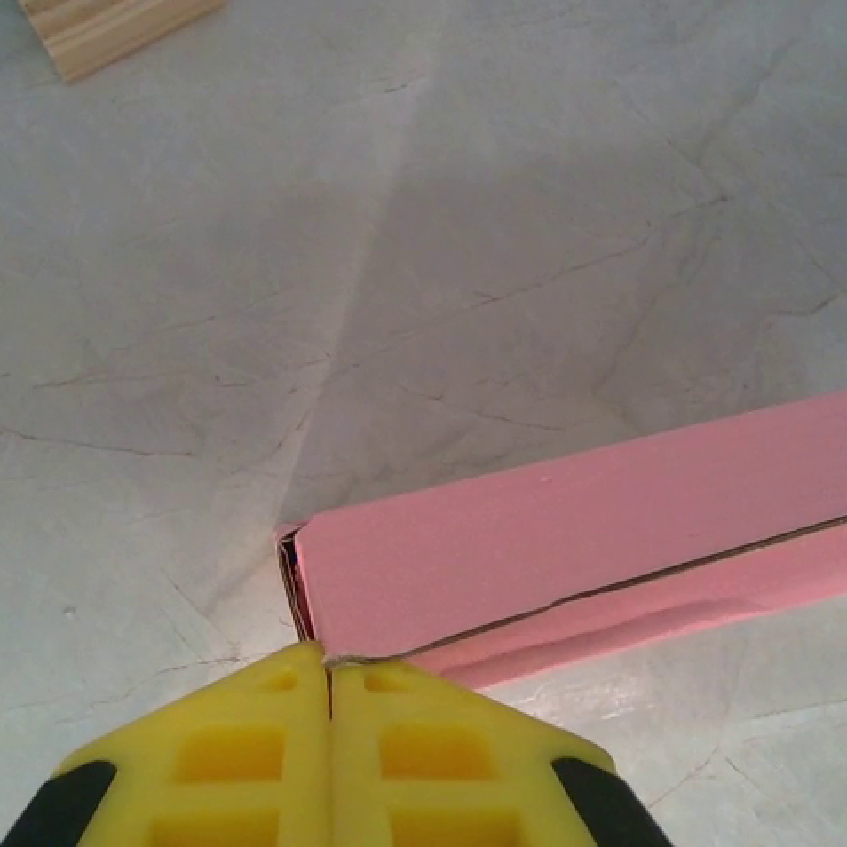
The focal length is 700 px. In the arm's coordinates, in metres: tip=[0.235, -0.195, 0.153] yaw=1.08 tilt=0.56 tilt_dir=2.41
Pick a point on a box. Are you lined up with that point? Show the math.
Box: pixel (602, 537)
Spot straight below the gripper: (266, 566)
Error right in the image ≈ 0.038 m
Error up in the image ≈ 0.019 m
Image right, in the arm's axes = (cos(yaw), sin(yaw)) = (cos(1.08), sin(1.08)) = (0.471, 0.882)
Image up, in the arm's axes = (-sin(yaw), cos(yaw)) = (-0.882, 0.471)
Move = error right · image right + error up · image up = 0.038 · (0.471, 0.882) + 0.019 · (-0.882, 0.471) = (0.001, 0.042) m
Target = tip + move = (0.235, -0.195) + (0.001, 0.042) = (0.236, -0.153) m
Distance to move = √(0.001² + 0.042²) = 0.042 m
Lined up (within 0.02 m)? 0.042 ≥ 0.02, so no
